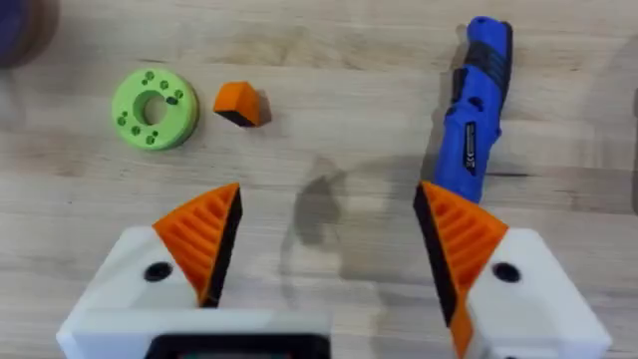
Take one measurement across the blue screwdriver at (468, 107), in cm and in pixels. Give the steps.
Real size ~ 4.7 cm
Edges: (450, 103), (500, 114)
Size in pixels = sqrt((500 - 450)**2 + (114 - 103)**2) = 51 px
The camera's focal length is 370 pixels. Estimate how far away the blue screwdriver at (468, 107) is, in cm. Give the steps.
Distance = focal length * real size / size in pixels = 370 * 4.7 / 51 = 34.1 cm
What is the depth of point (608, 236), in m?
0.376
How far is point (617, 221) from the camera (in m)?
0.376
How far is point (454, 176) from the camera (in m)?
0.346
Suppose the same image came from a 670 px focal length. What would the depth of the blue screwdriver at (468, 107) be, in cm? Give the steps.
Distance = focal length * real size / size in pixels = 670 * 4.7 / 51 = 61.7 cm
